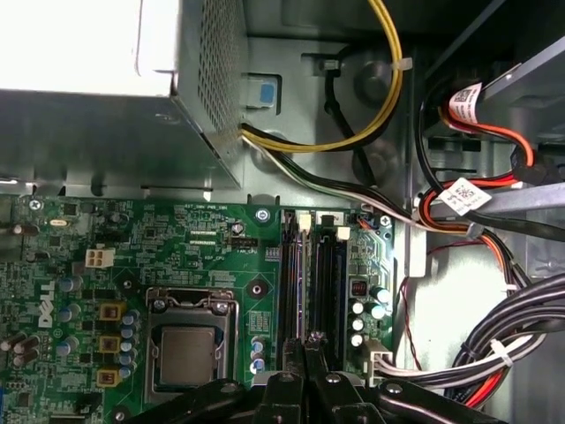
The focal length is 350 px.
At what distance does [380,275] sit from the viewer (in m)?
0.206

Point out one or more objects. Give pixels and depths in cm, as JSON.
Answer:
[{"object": "thin dark blue-green ram stick", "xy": [306, 283], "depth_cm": 20.1}, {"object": "green motherboard", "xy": [193, 246], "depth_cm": 20.5}, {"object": "yellow lead", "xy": [388, 97], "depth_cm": 15.5}, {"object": "metal power supply box", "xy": [87, 80], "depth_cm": 6.5}, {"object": "processor socket", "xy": [188, 352], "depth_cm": 19.6}]

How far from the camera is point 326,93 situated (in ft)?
0.727

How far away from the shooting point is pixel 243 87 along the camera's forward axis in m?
0.194

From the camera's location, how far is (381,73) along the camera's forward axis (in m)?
0.223

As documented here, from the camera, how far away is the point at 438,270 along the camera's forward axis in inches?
8.79

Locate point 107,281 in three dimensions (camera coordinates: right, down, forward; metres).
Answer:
(-0.101, 0.037, 0.202)

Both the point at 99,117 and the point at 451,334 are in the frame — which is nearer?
the point at 99,117

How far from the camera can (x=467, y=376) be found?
0.506ft

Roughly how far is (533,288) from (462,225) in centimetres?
4.5

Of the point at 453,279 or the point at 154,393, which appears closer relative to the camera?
the point at 154,393

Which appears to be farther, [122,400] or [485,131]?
[122,400]

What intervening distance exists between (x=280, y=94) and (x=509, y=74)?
12.6 cm

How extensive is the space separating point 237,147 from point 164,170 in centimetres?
4.1

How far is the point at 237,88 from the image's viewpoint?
6.72 inches

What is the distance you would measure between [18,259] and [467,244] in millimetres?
272

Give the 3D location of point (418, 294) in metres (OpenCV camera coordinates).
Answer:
(0.086, 0.049, 0.221)

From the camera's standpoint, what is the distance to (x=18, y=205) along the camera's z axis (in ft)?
0.665
